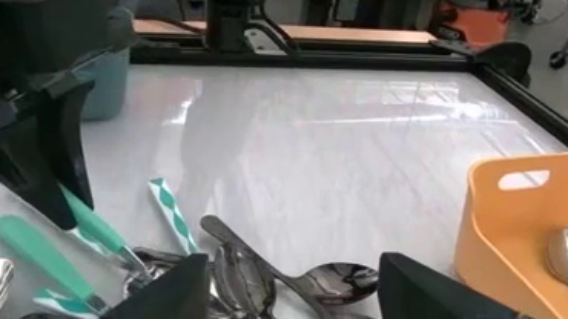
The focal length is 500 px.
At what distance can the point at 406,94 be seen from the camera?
2.136 ft

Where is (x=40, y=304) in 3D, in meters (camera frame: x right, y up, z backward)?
(-0.147, -0.087, -0.284)

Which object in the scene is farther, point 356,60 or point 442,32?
point 442,32

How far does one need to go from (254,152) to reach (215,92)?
0.435 ft

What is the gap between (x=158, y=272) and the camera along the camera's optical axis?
1.037 ft

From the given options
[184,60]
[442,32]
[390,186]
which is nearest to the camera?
[390,186]

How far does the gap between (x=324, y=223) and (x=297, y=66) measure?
1.068 ft

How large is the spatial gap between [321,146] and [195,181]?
144 mm

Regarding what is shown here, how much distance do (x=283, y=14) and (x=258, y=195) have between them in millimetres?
3140

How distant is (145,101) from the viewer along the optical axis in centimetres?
53.9

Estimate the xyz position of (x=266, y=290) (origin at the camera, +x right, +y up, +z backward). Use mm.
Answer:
(-12, -83, -311)

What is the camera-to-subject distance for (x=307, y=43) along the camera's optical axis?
724 millimetres

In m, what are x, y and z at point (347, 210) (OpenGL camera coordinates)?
(0.053, -0.044, -0.423)

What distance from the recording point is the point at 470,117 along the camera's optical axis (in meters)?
0.617

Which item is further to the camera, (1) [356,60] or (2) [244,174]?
(1) [356,60]

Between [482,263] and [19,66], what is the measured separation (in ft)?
0.986

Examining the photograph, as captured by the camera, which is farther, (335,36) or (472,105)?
(335,36)

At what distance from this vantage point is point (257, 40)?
0.679 metres

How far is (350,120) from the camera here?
56.8 cm

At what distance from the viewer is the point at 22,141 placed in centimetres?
25.3

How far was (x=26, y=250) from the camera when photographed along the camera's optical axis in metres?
0.310

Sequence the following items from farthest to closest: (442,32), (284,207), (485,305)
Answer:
(442,32), (284,207), (485,305)

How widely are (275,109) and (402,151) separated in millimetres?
147
